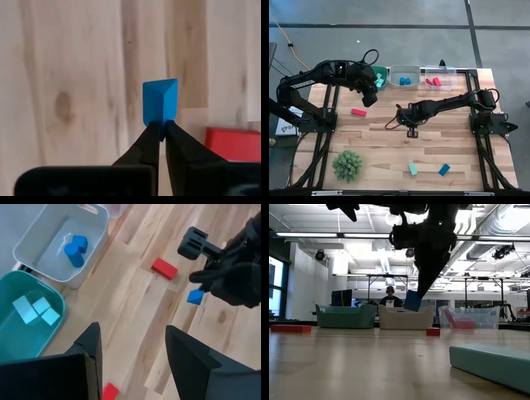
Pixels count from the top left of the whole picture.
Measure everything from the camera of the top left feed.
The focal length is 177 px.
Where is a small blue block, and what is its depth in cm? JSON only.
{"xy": [160, 100], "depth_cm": 10.0}
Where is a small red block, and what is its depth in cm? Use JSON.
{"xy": [236, 143], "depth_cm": 18.3}
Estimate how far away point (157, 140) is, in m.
0.079
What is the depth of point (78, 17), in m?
0.176
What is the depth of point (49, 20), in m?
0.175
